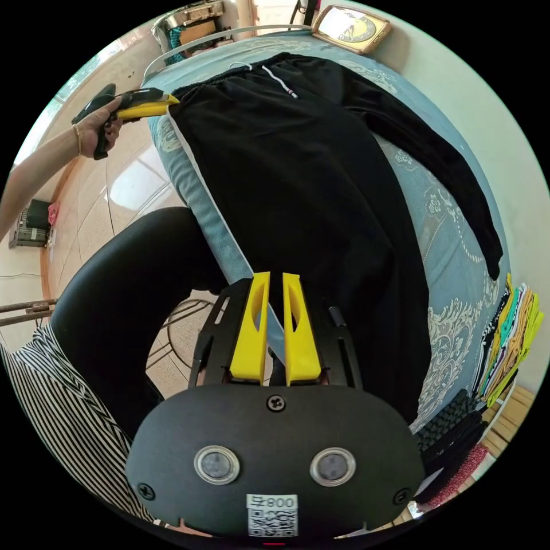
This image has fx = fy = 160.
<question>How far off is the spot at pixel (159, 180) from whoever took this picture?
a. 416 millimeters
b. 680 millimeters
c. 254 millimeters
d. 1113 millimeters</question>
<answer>b.</answer>
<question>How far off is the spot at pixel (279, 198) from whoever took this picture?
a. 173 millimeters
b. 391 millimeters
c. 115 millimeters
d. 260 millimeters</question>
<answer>a.</answer>
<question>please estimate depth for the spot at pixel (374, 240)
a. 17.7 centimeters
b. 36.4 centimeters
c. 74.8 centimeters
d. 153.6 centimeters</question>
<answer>a.</answer>
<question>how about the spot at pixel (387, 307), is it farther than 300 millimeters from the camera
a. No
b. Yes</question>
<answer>a.</answer>
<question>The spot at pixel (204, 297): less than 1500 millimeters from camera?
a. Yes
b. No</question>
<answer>a.</answer>
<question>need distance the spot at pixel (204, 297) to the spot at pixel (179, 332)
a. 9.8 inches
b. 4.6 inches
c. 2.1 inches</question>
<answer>a.</answer>
